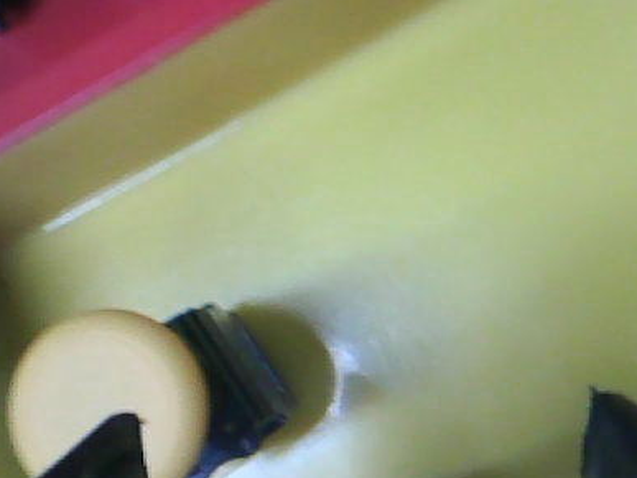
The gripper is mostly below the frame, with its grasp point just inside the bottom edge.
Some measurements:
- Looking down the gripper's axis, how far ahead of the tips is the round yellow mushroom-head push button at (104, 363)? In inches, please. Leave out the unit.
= 1.7
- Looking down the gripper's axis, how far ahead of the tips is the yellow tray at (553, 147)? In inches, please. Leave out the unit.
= 4.8
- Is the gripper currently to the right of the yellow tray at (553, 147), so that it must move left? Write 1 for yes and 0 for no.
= 0
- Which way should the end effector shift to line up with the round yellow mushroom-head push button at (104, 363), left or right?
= left
